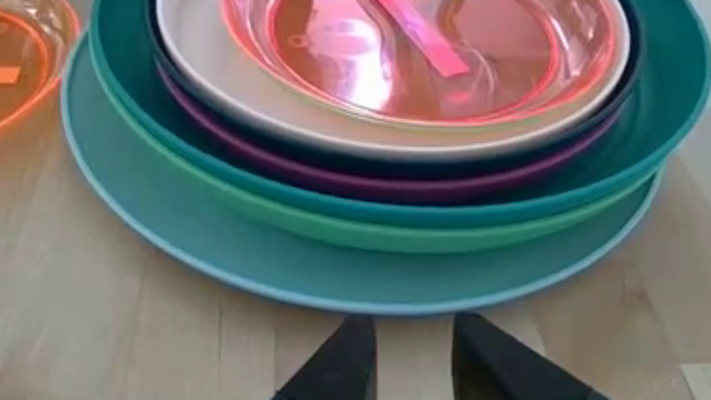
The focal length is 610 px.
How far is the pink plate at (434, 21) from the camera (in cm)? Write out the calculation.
True size ≈ 15.8 cm
Opposite edges: (223, 11), (626, 26)
Size in the image = √((626 − 223)² + (26 − 11)²) = 403 px
Depth = focal length × true size ÷ size in the image = 610 × 15.8 ÷ 403 = 23.9 cm
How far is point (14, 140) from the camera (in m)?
0.254
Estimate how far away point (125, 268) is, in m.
0.218
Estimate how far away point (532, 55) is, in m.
0.245
